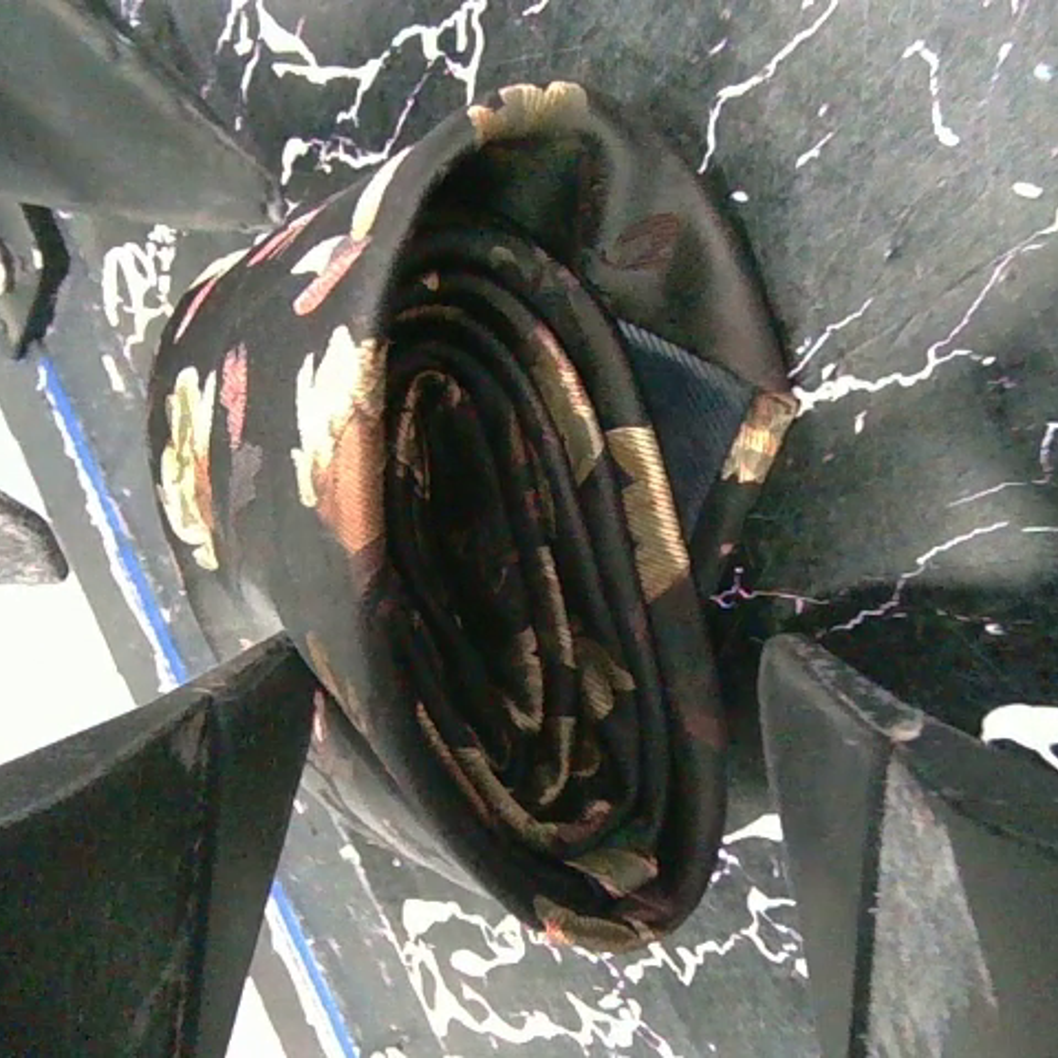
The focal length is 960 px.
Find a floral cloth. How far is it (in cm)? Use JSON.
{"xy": [474, 408], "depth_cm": 14.9}
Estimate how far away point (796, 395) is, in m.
0.140
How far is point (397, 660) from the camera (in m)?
0.113
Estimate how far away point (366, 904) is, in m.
0.281
